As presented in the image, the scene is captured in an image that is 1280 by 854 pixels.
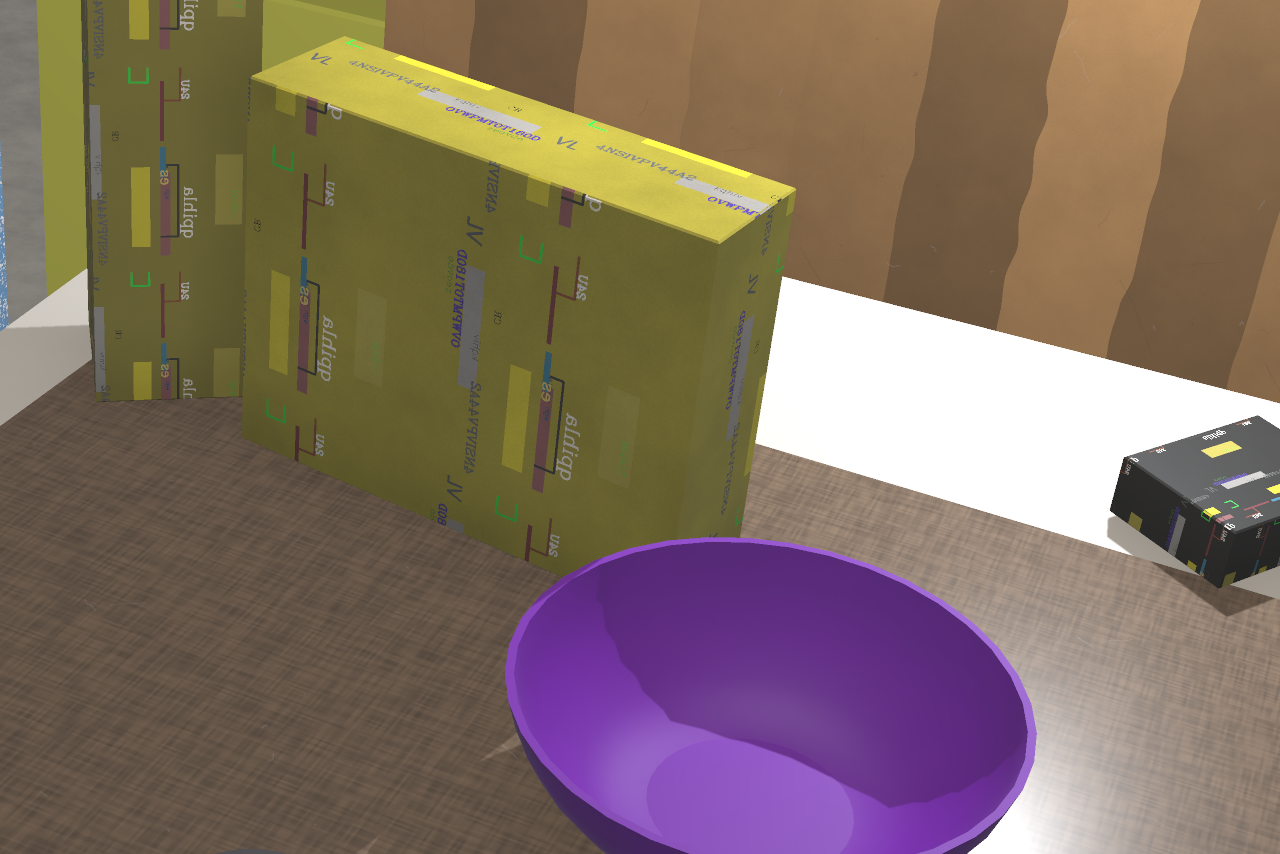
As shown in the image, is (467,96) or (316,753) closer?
(316,753)

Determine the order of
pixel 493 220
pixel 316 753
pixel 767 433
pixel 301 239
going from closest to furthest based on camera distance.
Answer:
pixel 316 753 < pixel 493 220 < pixel 301 239 < pixel 767 433

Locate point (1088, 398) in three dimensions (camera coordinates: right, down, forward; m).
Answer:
(0.216, -0.014, 1.034)

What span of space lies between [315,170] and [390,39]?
0.525m

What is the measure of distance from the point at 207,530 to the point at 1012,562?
33.2cm

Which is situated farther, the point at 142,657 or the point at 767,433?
the point at 767,433

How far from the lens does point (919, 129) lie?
124.9cm

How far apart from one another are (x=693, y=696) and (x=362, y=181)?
0.233 m

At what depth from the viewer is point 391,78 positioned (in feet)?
2.770

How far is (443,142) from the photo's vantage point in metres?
0.798

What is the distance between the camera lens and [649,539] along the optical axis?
0.823 metres

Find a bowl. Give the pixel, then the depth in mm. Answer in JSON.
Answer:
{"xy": [765, 705], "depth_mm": 786}

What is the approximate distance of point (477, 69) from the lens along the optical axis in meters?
1.327

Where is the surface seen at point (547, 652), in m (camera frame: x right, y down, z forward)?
(-0.032, 0.078, 0.746)

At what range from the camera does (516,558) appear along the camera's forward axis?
862mm

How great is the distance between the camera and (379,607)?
2.704 feet

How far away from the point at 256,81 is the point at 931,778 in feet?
1.203

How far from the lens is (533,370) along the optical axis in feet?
2.684
